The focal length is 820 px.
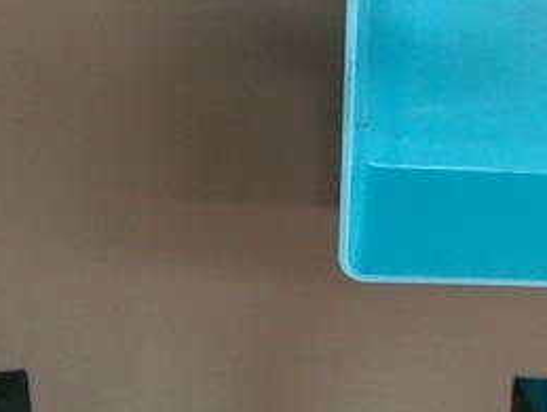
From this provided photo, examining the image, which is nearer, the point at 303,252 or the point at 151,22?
the point at 151,22

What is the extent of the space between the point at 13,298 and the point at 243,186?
0.190m

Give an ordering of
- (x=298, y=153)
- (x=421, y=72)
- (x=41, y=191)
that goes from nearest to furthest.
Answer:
(x=421, y=72) → (x=298, y=153) → (x=41, y=191)

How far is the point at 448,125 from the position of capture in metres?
0.487

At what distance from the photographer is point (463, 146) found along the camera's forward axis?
0.494m

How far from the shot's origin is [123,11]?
468 millimetres

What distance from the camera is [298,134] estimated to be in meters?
0.501

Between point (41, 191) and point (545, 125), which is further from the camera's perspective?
point (41, 191)

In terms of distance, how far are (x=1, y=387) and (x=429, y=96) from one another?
37.0cm

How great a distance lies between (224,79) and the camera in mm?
485

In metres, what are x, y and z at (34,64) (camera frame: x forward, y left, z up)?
(0.492, 0.142, 0.085)

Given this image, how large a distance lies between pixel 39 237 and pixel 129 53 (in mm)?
153

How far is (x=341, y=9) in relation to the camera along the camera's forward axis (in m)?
0.455

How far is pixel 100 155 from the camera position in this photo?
1.714 feet

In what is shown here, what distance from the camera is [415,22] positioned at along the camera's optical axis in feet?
1.489

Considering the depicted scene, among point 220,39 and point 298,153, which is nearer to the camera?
point 220,39

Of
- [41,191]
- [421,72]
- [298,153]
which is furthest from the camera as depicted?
[41,191]

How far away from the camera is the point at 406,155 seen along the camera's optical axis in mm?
501

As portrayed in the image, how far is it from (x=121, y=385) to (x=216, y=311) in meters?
0.103

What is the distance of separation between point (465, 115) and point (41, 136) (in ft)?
0.861

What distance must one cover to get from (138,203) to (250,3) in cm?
15.8

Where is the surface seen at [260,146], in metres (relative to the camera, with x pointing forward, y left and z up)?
(0.508, 0.007, 0.038)

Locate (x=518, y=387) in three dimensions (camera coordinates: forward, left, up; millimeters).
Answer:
(146, -43, -32)
